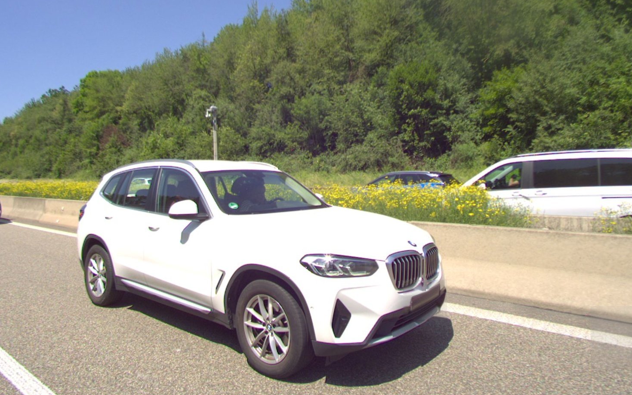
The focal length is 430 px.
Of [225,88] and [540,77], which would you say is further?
[225,88]

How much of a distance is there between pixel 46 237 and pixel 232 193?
8.02 m

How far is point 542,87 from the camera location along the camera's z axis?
94.6 feet

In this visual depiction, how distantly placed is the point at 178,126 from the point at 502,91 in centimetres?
4475

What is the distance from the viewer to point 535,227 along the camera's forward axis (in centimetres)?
499

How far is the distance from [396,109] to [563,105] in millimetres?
12359

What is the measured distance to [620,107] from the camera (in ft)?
84.7

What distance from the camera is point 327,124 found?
44.7m

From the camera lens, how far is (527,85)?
94.7 ft

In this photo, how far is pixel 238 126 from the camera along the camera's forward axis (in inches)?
2002

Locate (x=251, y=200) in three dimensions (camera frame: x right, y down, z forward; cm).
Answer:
(-86, 4, 564)

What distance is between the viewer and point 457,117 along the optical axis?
34174mm

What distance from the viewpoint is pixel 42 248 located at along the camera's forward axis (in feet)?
30.1

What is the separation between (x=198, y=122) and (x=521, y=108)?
1541 inches

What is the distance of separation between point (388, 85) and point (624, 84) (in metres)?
18.8

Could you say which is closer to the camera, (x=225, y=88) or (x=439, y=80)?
(x=439, y=80)

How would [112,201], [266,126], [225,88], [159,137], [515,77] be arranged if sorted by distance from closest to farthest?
[112,201] < [515,77] < [266,126] < [159,137] < [225,88]

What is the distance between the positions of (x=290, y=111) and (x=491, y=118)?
2449 cm

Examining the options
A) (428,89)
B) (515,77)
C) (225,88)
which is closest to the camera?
(515,77)

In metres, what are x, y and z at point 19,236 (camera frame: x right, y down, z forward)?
(-8.09, 1.02, 11.43)

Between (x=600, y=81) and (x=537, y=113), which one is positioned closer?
(x=600, y=81)

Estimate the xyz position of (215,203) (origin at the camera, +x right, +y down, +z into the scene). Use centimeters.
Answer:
(-117, 6, 494)

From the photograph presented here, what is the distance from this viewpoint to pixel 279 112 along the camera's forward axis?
50.0m
